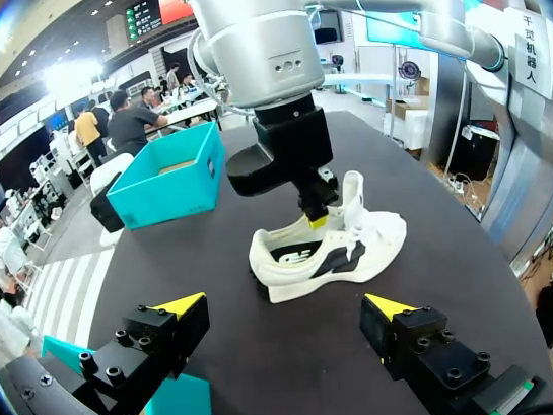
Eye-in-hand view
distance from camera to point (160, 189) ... 48.0 cm.
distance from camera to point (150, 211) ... 51.6 cm.
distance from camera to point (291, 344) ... 27.2 cm.
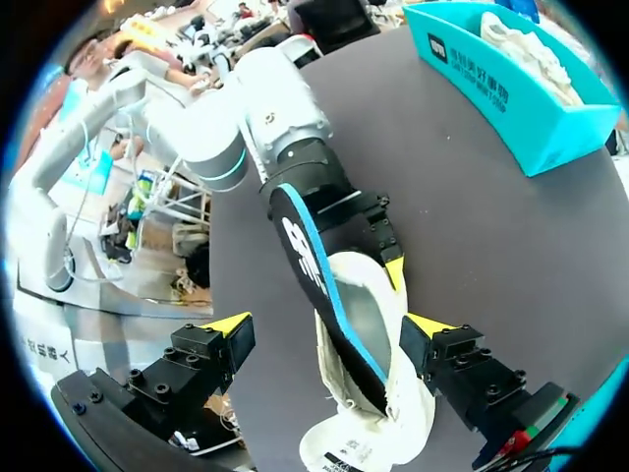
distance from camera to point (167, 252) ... 150.3 cm.
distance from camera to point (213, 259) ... 44.4 cm.
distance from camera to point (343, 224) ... 29.9 cm.
